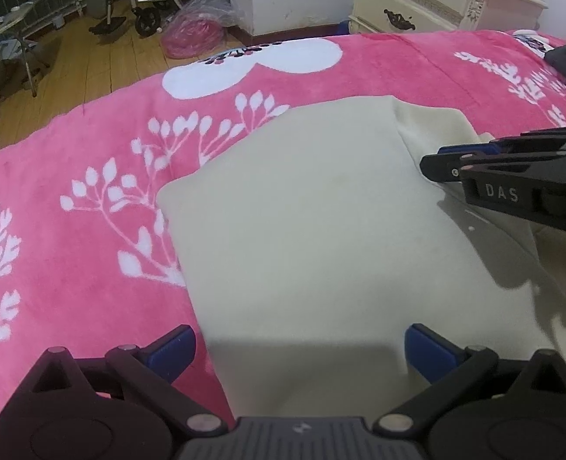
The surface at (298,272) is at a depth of 14.7 centimeters.
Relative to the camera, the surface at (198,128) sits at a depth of 25.4 centimeters.
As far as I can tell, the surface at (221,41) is 126.8 centimeters from the camera.
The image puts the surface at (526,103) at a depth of 29.8 centimeters.
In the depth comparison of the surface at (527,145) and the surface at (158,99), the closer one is the surface at (527,145).
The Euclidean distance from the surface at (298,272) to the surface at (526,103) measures 37.6 centimeters.
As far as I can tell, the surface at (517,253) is 15.5 centimeters from the camera.
